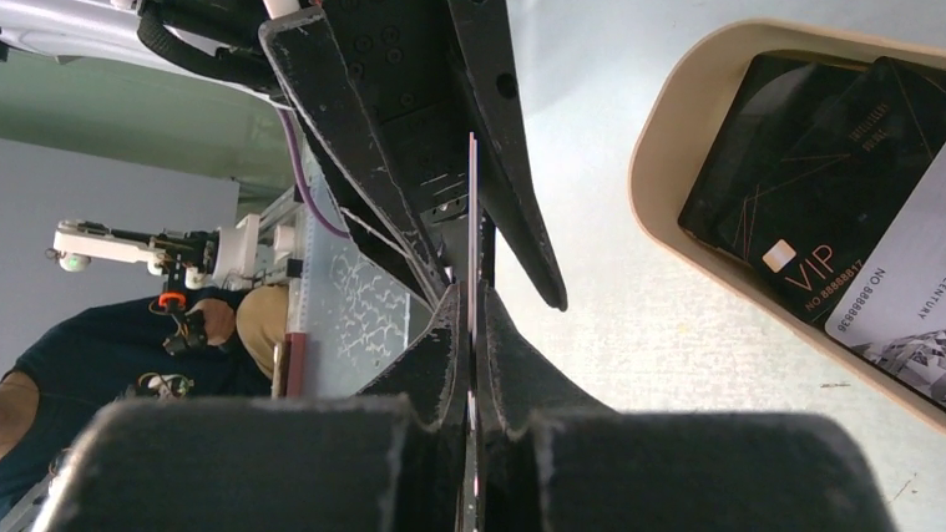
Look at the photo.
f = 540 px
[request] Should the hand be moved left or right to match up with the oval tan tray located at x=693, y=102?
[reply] right
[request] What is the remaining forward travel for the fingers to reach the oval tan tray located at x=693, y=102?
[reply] approx. 12.5cm
